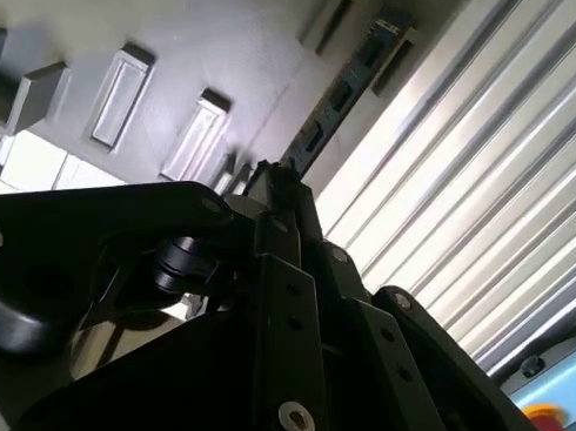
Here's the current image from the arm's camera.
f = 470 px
The dark strip near (342, 106) lies at roughly 15.4 cm from the camera.
The camera's distance to the spot at pixel (558, 65) comes out to 25.7 cm.
The depth of the spot at pixel (60, 166) is 27.9 cm.
The z-distance from the camera to the spot at pixel (15, 405) is 6.0 cm.
Measured from the camera, the spot at pixel (386, 359) is 8.2 cm away.
In camera coordinates, the spot at pixel (521, 20) has a depth of 24.6 cm.
The depth of the spot at pixel (131, 188) is 9.8 cm.
